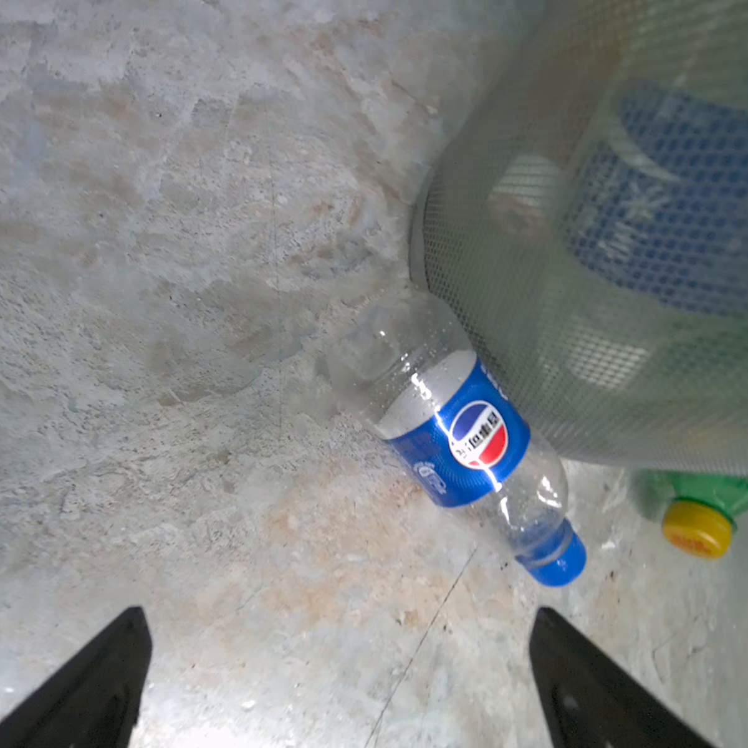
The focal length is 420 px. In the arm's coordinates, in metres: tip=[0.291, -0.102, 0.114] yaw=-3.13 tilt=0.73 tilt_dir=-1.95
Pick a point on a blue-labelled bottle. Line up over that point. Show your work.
Blue-labelled bottle: pixel (412, 383)
Going straight down, the gripper lands at: (260, 550)
Gap right in the image ≈ 0.051 m
Gap up in the image ≈ 0.065 m
Image right, in the arm's axes = (cos(yaw), sin(yaw)) = (cos(-3.13), sin(-3.13)) = (-1.000, -0.012)
Image up, in the arm's axes = (-sin(yaw), cos(yaw)) = (0.012, -1.000)
Move = gap right × image right + gap up × image up = 0.051 × (-1.000, -0.012) + 0.065 × (0.012, -1.000) = (-0.050, -0.066) m
Goal = tip + move = (0.291, -0.102) + (-0.050, -0.066) = (0.241, -0.168) m
Distance to move = √((-0.050)² + (-0.066)²) = 0.083 m
Lined up before the move (within 0.02 m)? 0.083 ≥ 0.02, so no
